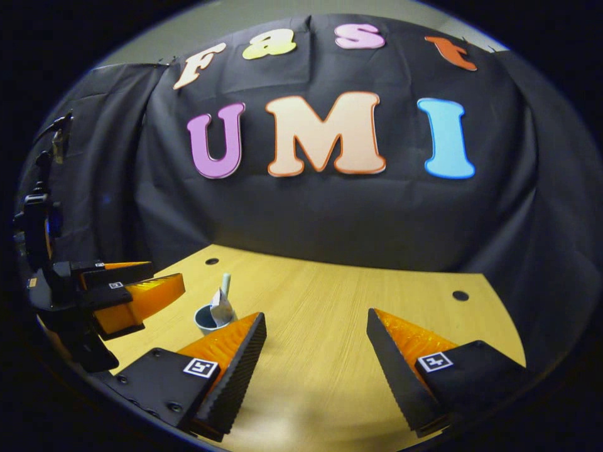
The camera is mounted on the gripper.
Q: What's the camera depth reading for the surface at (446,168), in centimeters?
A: 42.3 centimeters
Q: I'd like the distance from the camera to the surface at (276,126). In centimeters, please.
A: 53.9 centimeters
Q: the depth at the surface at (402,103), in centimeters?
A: 39.5 centimeters
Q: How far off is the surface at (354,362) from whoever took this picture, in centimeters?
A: 27.1 centimeters
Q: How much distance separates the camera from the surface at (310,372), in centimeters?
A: 26.0 centimeters
